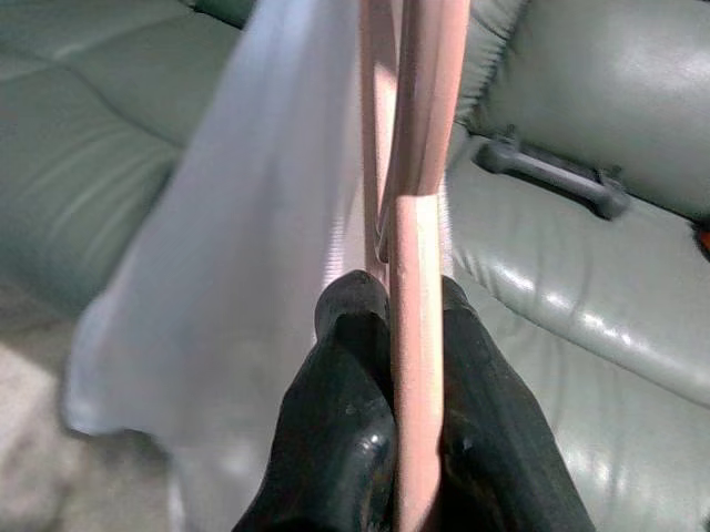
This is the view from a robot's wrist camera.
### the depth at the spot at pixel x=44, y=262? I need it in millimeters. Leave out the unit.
445

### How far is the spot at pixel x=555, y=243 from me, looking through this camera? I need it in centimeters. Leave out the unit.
56.6

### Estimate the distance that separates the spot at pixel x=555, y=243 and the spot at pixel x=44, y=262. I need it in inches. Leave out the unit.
22.5

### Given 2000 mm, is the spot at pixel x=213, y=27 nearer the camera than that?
yes

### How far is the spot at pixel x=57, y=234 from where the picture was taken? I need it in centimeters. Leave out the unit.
44.1

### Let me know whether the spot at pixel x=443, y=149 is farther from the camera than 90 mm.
no

